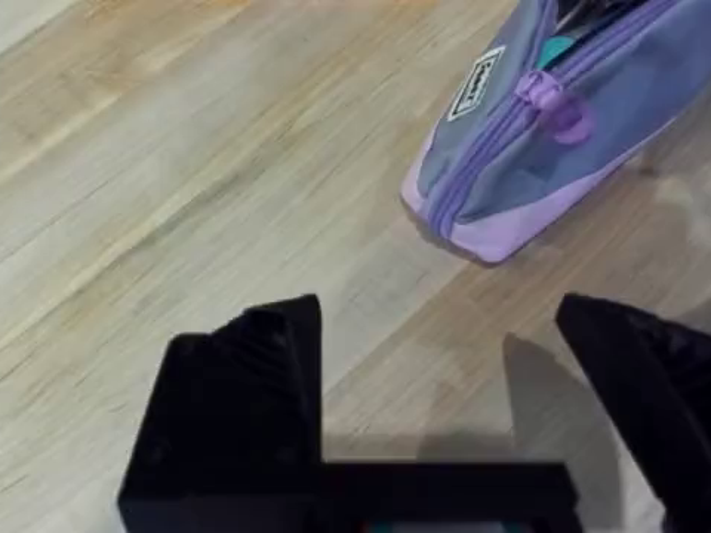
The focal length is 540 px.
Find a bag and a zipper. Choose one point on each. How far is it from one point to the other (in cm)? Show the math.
Bag: at (582, 80), depth ≈ 21.7 cm
Zipper: at (514, 117), depth ≈ 23.3 cm
Difference in the image plane ≈ 2.4 cm
Depth difference = 23.3 - 21.7 = 1.6 cm
Total distance = √(difference in the image plane² + depth difference²) = √(2.4² + 1.6²) = 2.9 cm
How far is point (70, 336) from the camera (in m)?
0.297
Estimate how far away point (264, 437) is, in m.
0.149
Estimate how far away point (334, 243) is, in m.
0.303
